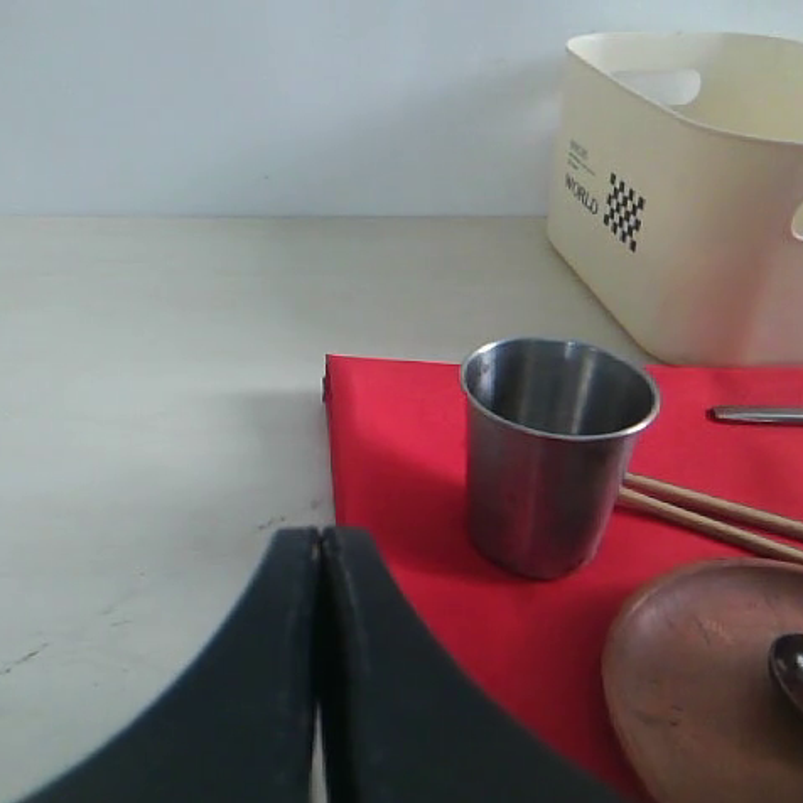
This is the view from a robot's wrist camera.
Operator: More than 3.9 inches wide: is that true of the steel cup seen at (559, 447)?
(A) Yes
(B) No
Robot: B
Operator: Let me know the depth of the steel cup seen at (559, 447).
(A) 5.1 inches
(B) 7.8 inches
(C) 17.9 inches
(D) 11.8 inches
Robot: D
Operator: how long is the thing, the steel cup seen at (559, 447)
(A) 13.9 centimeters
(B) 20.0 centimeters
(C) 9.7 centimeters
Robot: C
